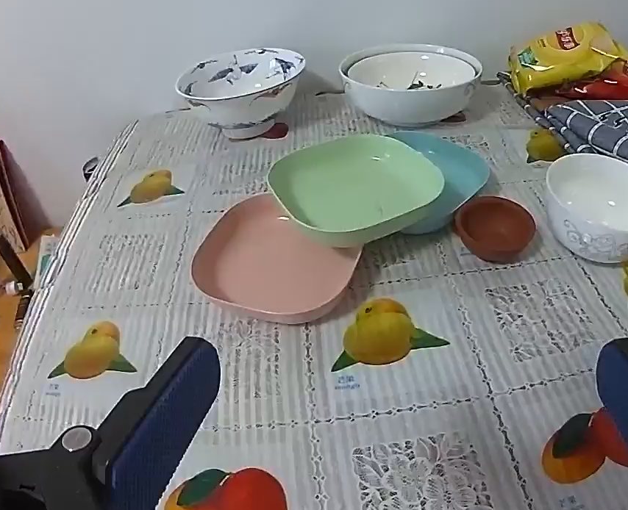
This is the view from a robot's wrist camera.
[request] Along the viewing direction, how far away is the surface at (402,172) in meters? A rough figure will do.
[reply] around 0.41 m
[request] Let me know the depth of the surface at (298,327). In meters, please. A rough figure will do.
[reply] around 0.35 m
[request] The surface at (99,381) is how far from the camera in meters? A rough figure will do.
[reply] around 0.33 m
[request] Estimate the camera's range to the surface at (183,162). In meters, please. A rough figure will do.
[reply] around 0.56 m
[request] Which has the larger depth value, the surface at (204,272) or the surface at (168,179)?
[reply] the surface at (168,179)
